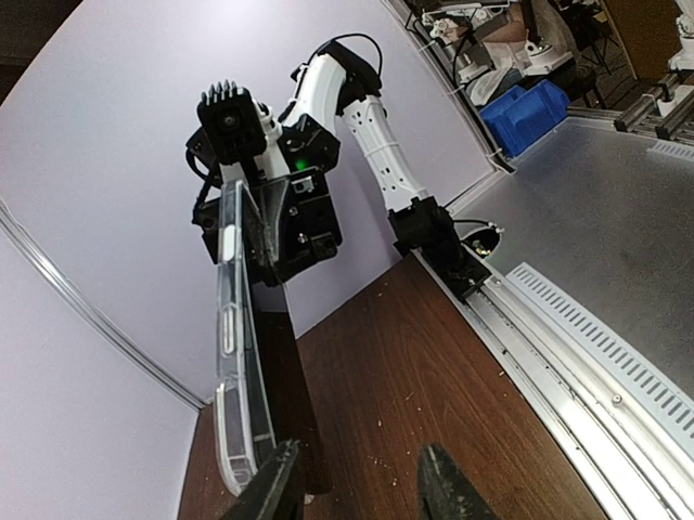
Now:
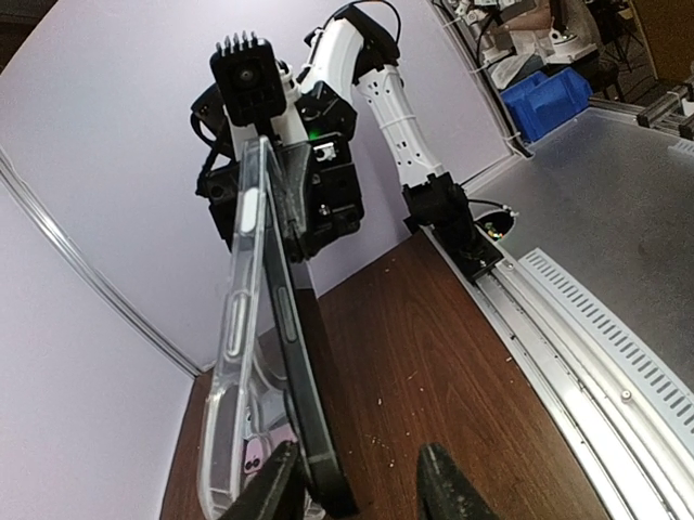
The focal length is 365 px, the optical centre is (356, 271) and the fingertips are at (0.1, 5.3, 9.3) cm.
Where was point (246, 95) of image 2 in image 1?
[230, 139]
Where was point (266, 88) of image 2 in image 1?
[247, 131]
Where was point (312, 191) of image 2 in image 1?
[289, 223]
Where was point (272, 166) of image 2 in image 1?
[249, 204]
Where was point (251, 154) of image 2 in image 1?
[228, 196]
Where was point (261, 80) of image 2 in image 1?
[242, 125]
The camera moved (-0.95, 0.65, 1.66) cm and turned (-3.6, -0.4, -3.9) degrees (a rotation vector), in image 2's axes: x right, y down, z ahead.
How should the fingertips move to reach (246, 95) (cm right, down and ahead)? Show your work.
Match in image 1: (230, 139)
Lens distortion: too large to triangulate
Depth ≈ 18.6 cm
Right of the camera ≈ -6.3 cm
Down from the camera ≈ -10.0 cm
Offset = (right, down, depth) - fingertips = (-6.3, -10.0, 18.6) - (0.1, 5.3, 9.3) = (-6.4, -15.3, 9.3) cm
Would the fingertips close on that exact spot? no
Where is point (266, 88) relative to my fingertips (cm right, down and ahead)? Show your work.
Match in image 1: (247, 131)
Lens distortion: too large to triangulate
Depth ≈ 18.7 cm
Right of the camera ≈ -5.2 cm
Down from the camera ≈ -10.5 cm
Offset = (right, down, depth) - fingertips = (-5.2, -10.5, 18.7) - (0.1, 5.3, 9.3) = (-5.3, -15.8, 9.4) cm
Would the fingertips close on that exact spot? no
